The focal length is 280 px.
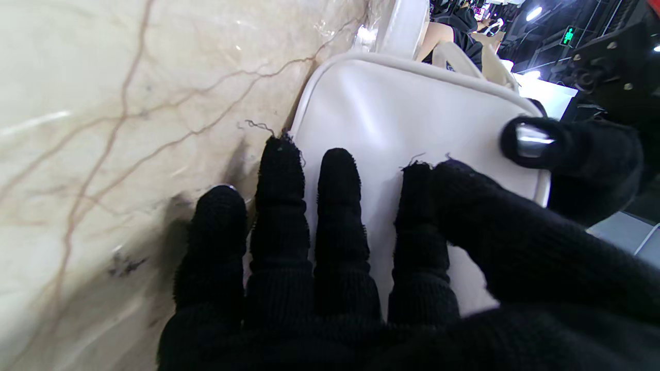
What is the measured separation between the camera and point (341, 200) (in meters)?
0.12

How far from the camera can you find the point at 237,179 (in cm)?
12.7

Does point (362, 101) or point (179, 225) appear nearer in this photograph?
point (179, 225)

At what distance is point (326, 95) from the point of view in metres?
0.15

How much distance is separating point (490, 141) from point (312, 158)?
89mm

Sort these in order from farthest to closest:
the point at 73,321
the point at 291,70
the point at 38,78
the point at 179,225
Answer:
1. the point at 291,70
2. the point at 179,225
3. the point at 73,321
4. the point at 38,78

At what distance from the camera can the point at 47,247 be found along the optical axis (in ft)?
0.20

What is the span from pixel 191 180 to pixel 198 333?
0.05 metres

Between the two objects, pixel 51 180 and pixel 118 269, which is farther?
pixel 118 269

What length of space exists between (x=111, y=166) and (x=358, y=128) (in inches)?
4.27

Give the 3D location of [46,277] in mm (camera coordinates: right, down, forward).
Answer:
(-66, 22, 64)

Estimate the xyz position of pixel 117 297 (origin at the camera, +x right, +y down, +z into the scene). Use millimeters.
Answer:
(-65, 35, 86)

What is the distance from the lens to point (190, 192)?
10.0 centimetres

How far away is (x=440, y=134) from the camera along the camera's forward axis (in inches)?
5.68

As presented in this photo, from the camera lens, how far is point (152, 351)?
112mm

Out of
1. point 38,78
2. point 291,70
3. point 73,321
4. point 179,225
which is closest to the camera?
point 38,78

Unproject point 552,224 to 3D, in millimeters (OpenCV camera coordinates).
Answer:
(48, 9, 60)

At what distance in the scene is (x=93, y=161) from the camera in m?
0.07

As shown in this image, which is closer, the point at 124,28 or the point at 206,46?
the point at 124,28

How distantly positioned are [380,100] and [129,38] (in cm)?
11.4

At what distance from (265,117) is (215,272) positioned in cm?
7.4

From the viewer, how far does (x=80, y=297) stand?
0.07m

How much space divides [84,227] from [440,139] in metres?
0.14
